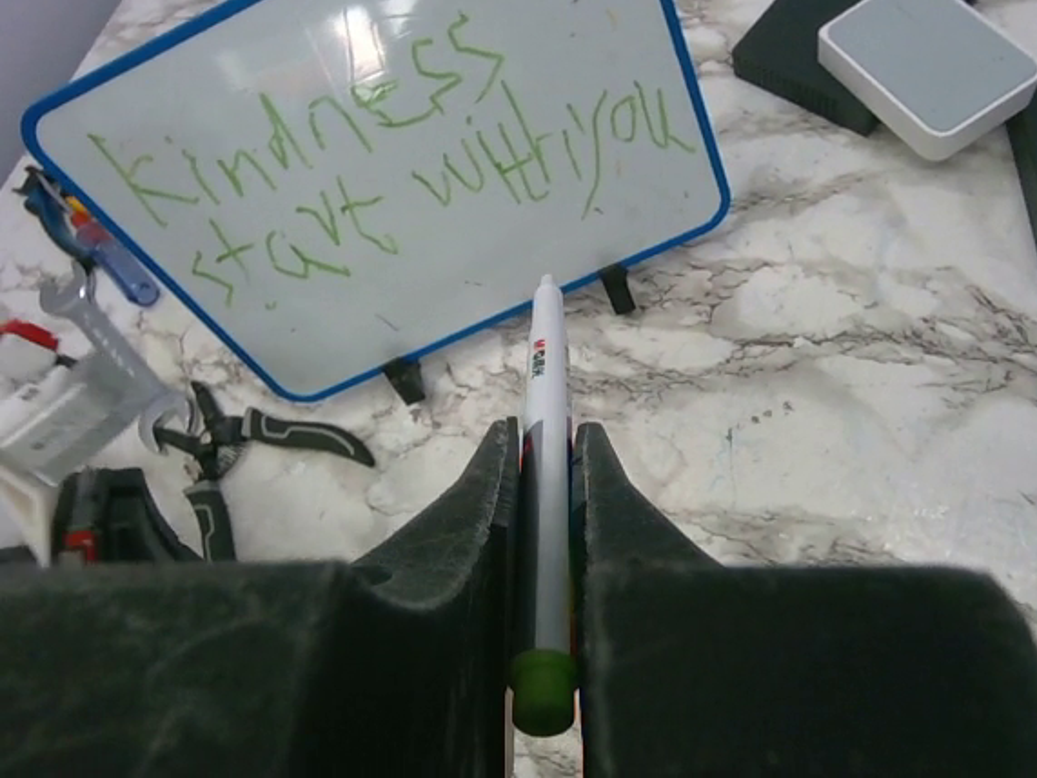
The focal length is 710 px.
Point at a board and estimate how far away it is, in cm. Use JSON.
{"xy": [449, 113], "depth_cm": 34.5}
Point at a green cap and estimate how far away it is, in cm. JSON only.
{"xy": [542, 678], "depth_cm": 8.8}
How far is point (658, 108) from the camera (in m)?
0.36
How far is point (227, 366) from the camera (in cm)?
50.2
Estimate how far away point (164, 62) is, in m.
0.31
